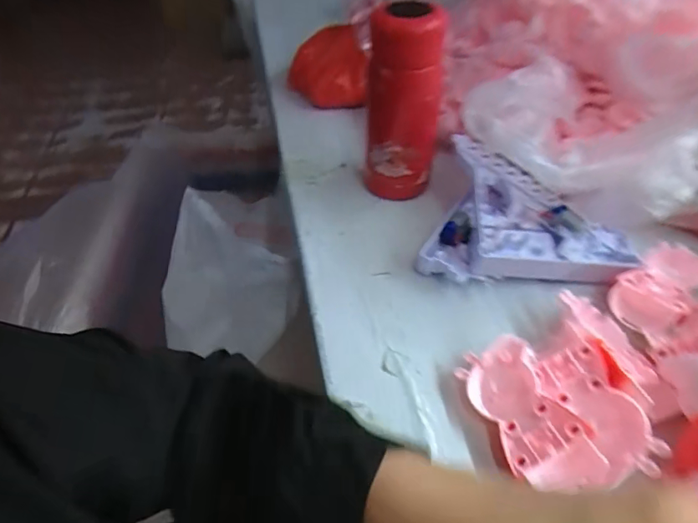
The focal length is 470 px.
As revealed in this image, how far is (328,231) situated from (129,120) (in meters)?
2.199

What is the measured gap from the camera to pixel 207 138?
4.847 feet

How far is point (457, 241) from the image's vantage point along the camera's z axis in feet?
1.454

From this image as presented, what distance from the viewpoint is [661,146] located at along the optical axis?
338 millimetres

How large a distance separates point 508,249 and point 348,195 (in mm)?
196

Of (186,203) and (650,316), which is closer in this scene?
(650,316)

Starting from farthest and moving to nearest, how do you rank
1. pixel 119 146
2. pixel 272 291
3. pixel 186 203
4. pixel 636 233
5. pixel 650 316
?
pixel 119 146
pixel 186 203
pixel 272 291
pixel 636 233
pixel 650 316

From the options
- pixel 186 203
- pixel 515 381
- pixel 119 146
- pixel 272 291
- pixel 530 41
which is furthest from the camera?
pixel 119 146

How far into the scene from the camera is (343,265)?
0.442 m

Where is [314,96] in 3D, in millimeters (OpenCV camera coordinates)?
(-53, -251, 722)

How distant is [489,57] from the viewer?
0.521 meters

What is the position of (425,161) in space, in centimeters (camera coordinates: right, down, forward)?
(7.8, -10.2, 48.8)

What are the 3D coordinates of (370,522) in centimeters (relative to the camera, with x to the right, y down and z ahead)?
(1.0, 11.9, 21.7)

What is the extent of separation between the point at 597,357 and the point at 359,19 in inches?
19.46

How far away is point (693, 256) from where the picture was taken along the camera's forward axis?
0.417 m

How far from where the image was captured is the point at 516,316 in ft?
1.270

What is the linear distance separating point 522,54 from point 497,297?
10.85 inches

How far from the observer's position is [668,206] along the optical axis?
36.4 cm

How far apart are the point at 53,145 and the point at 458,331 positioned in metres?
2.518

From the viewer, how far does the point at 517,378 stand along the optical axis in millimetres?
337

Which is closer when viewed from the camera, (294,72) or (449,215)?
(449,215)

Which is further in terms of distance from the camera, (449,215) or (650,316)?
(449,215)
